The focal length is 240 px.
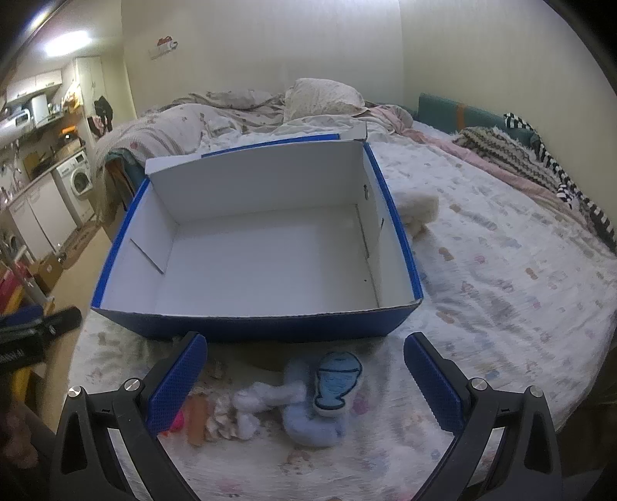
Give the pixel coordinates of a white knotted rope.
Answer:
[247,409]

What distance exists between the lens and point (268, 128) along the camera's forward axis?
109.8cm

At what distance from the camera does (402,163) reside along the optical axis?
648 mm

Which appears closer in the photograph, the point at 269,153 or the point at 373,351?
the point at 373,351

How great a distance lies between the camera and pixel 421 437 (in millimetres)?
171

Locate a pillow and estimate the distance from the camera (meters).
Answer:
(324, 96), 0.993 meters

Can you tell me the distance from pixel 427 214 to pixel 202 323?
13.52 inches

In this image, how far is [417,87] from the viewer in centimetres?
122.7

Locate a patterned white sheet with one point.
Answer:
[501,293]

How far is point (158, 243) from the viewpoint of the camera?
0.33 metres

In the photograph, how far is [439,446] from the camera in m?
0.16

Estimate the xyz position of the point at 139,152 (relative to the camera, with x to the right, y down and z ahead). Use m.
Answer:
(-0.470, -0.321, 0.484)

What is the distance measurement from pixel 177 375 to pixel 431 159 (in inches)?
34.97

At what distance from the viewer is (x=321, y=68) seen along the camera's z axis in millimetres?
1255

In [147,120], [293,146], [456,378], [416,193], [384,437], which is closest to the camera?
[456,378]

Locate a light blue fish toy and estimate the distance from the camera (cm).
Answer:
(336, 382), 18.1 cm

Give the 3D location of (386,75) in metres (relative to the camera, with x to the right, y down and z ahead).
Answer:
(0.612, -1.466, 1.298)

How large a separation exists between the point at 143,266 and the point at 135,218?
0.07m

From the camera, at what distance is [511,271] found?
11.10 inches

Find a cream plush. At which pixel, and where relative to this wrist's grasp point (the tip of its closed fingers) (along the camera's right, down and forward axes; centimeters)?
[418, 208], offset (17.0, -12.6, 19.7)

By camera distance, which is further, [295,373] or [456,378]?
[295,373]

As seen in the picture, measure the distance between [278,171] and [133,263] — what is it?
0.800 feet
